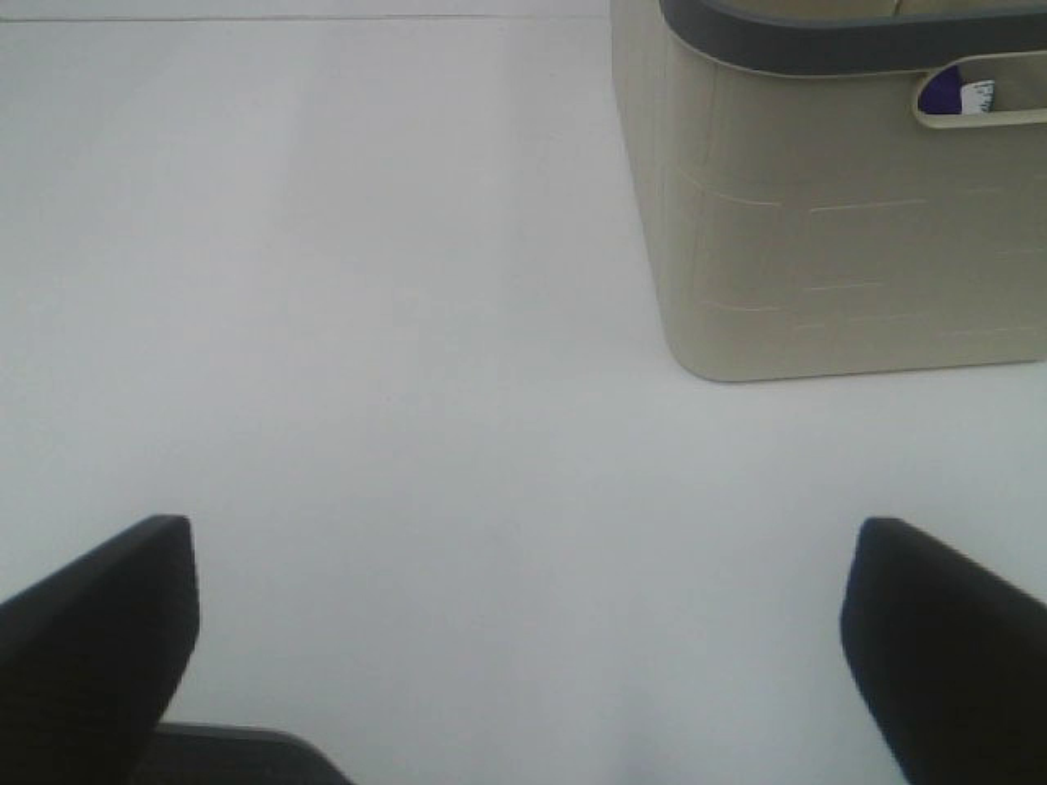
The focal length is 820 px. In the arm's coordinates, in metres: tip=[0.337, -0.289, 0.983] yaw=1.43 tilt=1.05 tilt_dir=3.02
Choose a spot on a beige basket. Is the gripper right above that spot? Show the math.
Beige basket: at (838, 229)
Going straight down, the gripper lands: below the picture
Error right in the picture ~ 0.133 m
Error up in the picture ~ 0.212 m
Picture right, in the arm's axes = (cos(yaw), sin(yaw)) = (cos(1.43), sin(1.43)) = (0.140, 0.990)
Picture up, in the arm's axes = (-sin(yaw), cos(yaw)) = (-0.990, 0.140)
Move = error right * picture right + error up * picture up = 0.133 * (0.140, 0.990) + 0.212 * (-0.990, 0.140) = (-0.191, 0.161) m
New position = tip + move = (0.337, -0.289) + (-0.191, 0.161) = (0.146, -0.128) m
Length of the move = sqrt((-0.191)**2 + 0.161**2) = 0.250 m
Lined up (within 0.02 m)? 0.250 >= 0.02, so no
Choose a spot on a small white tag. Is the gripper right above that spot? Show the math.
Small white tag: at (975, 97)
Going straight down, the gripper lands: below the picture
Error right in the picture ~ 0.165 m
Error up in the picture ~ 0.212 m
Picture right, in the arm's axes = (cos(yaw), sin(yaw)) = (cos(1.43), sin(1.43)) = (0.140, 0.990)
Picture up, in the arm's axes = (-sin(yaw), cos(yaw)) = (-0.990, 0.140)
Move = error right * picture right + error up * picture up = 0.165 * (0.140, 0.990) + 0.212 * (-0.990, 0.140) = (-0.187, 0.193) m
New position = tip + move = (0.337, -0.289) + (-0.187, 0.193) = (0.150, -0.096) m
Length of the move = sqrt((-0.187)**2 + 0.193**2) = 0.269 m
Lined up (within 0.02 m)? 0.269 >= 0.02, so no
